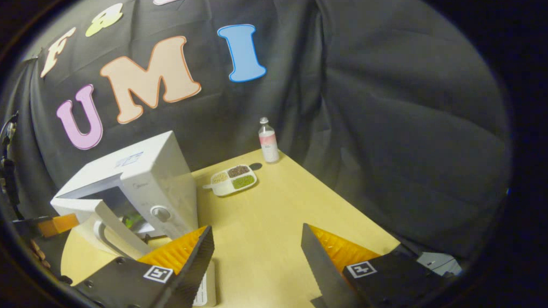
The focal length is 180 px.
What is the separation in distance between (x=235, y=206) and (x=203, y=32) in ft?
2.33

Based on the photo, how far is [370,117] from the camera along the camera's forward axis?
659mm

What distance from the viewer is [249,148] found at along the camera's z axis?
76.0 cm

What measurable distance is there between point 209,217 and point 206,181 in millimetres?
204

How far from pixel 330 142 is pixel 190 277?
897 mm

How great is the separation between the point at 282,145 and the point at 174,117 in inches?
19.43

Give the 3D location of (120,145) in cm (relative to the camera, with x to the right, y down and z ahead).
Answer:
(-62.4, -4.8, 49.7)

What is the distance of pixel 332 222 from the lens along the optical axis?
35.8 centimetres

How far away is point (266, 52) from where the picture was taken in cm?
59.6

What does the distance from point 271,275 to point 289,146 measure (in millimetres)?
660

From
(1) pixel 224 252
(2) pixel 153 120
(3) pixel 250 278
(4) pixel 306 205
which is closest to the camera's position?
(3) pixel 250 278

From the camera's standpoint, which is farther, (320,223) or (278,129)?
(278,129)

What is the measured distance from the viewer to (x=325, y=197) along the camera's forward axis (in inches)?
17.22

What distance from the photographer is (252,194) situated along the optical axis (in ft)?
1.66

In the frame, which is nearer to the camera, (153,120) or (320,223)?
(320,223)

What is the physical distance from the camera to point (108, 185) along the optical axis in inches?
9.28

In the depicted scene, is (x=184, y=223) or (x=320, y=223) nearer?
(x=184, y=223)

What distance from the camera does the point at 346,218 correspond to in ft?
1.18

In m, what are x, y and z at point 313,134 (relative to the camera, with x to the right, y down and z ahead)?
(0.209, -0.117, 0.876)

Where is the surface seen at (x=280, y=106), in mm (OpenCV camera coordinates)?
(32, -233, 723)

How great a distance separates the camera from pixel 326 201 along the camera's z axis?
424mm

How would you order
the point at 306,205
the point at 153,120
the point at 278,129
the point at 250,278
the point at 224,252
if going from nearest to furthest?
the point at 250,278, the point at 224,252, the point at 306,205, the point at 153,120, the point at 278,129

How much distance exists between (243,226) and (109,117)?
0.68 m
